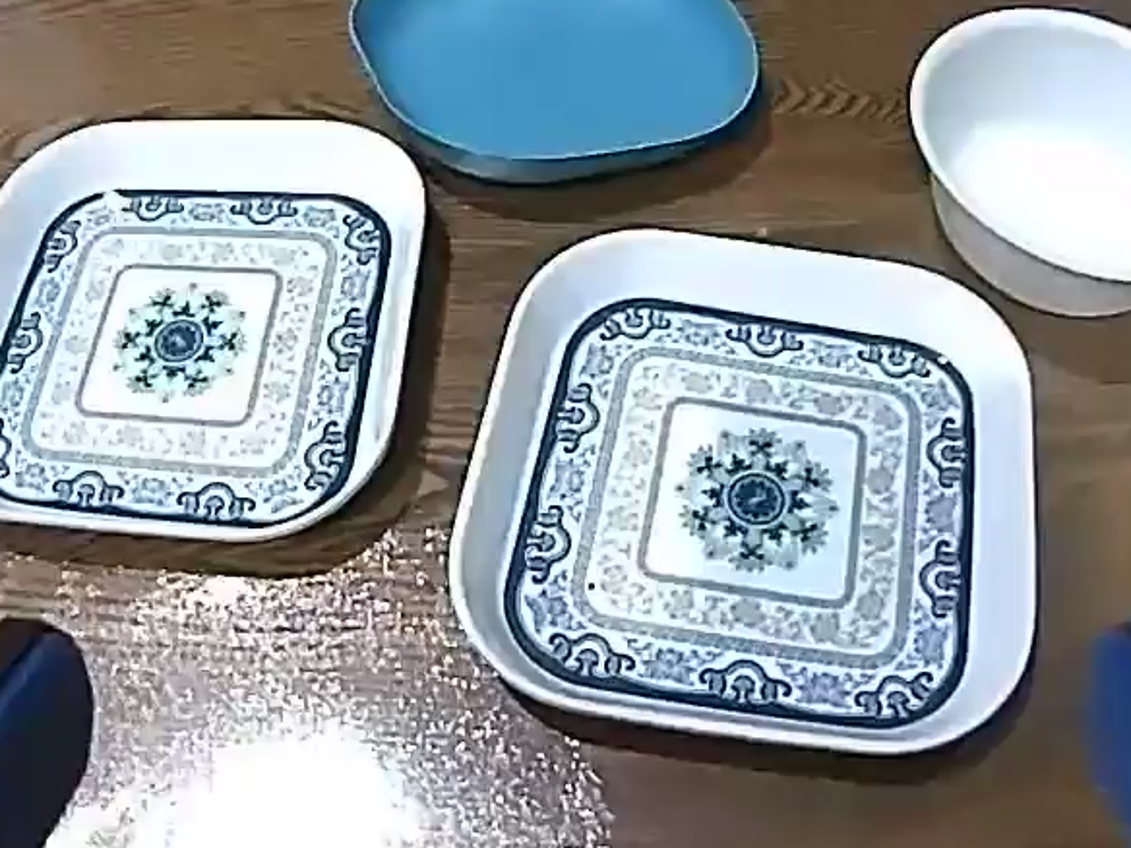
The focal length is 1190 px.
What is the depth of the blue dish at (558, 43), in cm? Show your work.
Actual size ≈ 12.9 cm
Edges: (374, 89), (734, 4)
Size in pixels = √((734 - 374)² + (89 - 4)²) = 370 px
Depth = focal length · actual size / size in pixels = 1190 · 12.9 / 370 = 41.5 cm
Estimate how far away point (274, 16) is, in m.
0.442
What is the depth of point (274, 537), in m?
0.300
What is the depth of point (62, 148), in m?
0.365
